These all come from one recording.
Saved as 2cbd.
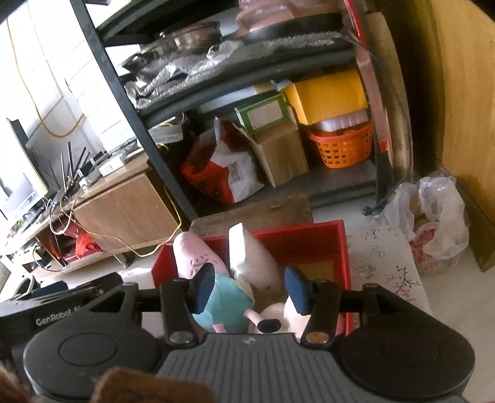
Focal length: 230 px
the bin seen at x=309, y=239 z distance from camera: 0.284 m
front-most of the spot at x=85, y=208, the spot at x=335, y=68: the spot at x=335, y=68
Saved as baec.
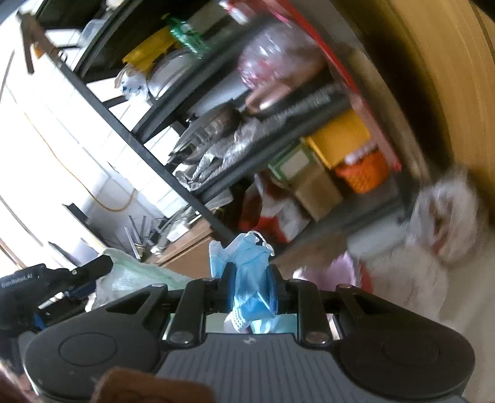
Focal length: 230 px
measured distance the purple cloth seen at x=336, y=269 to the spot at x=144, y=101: 0.688 m
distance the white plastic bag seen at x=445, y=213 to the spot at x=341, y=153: 0.340 m
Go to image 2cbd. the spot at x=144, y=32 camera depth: 0.494 m
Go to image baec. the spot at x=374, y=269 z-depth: 0.381 m
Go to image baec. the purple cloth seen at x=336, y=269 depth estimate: 0.346 m
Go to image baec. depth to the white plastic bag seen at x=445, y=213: 0.434 m
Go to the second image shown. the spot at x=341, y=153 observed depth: 0.595 m
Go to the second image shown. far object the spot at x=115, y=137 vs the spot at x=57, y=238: the spot at x=57, y=238
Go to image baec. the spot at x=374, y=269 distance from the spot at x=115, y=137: 1.063 m
